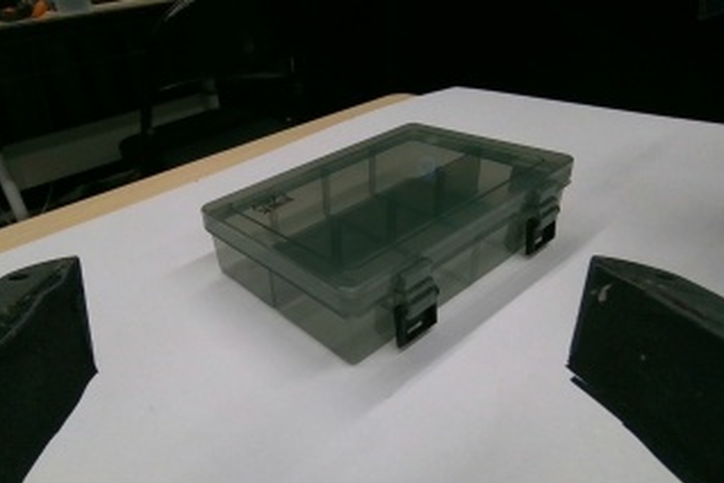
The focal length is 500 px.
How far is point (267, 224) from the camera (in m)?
0.334
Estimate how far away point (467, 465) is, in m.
0.193
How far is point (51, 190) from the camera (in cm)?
174.3
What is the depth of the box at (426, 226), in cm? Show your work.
Physical span ~ 20.6 cm
Endpoints: (256, 295), (569, 169)
Span in the image = sqrt((569 - 256)**2 + (295 - 169)**2) = 337 px
Distance = focal length * physical span / span in the image = 500 * 20.6 / 337 = 30.6 cm
